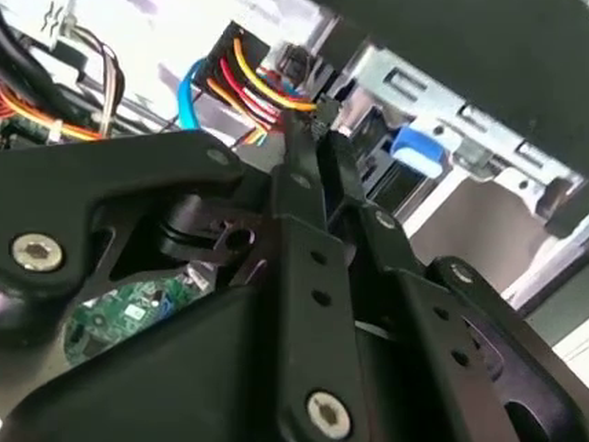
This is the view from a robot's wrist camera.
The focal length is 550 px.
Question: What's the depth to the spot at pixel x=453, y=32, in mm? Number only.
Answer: 139

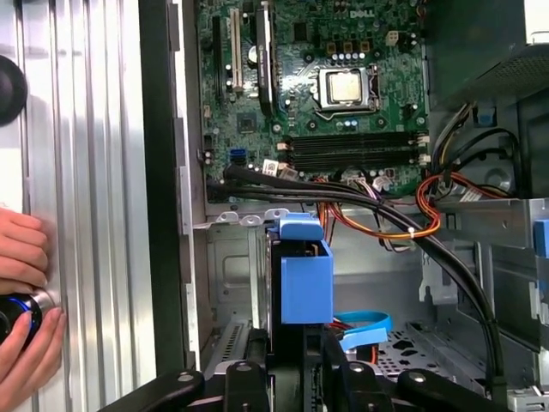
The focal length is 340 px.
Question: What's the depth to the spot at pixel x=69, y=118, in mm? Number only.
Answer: 391

